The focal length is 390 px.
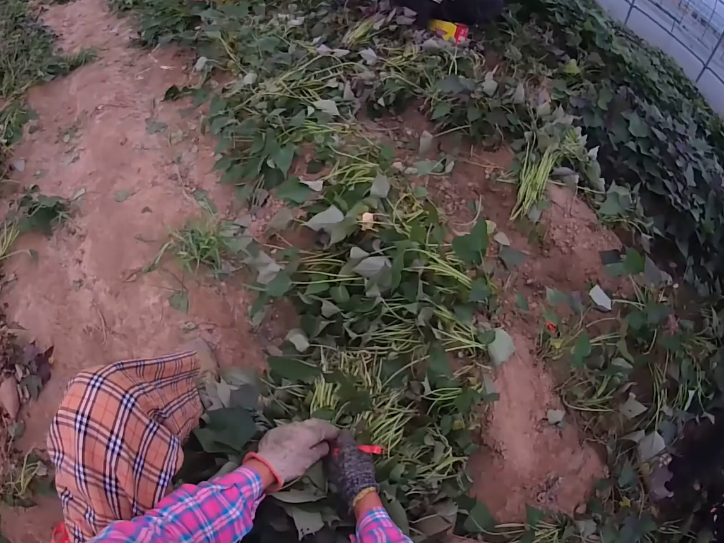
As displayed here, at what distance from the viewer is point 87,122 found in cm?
107.5

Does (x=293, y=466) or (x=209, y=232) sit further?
(x=209, y=232)

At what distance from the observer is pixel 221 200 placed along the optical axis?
1.030 metres

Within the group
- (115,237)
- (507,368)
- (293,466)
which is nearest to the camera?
(293,466)

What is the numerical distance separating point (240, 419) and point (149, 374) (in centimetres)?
18.4

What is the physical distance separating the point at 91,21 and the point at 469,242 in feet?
8.440

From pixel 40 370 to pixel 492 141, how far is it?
133.8cm

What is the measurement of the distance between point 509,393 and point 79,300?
1020 millimetres

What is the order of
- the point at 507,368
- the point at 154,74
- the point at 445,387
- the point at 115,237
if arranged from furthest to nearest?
the point at 154,74 > the point at 115,237 > the point at 507,368 > the point at 445,387

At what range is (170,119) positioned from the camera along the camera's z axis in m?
1.185

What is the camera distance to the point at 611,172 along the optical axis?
116.2 centimetres

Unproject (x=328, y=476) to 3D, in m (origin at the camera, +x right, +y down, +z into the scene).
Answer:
(-0.050, 0.331, 0.560)

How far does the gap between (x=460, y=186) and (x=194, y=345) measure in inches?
34.15

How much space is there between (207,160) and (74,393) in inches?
38.18

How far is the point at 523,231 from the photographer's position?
40.95 inches

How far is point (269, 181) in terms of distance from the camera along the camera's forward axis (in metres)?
0.993

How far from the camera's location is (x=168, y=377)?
49.3 centimetres

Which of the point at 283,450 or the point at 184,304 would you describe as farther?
the point at 184,304

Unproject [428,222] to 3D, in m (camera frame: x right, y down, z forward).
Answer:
(0.145, -0.106, 0.837)

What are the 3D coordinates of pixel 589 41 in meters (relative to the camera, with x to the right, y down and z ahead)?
(1.172, -1.147, 1.444)

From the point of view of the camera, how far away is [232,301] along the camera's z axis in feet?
2.900

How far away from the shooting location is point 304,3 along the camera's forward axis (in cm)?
146.9

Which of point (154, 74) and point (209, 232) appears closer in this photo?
point (209, 232)
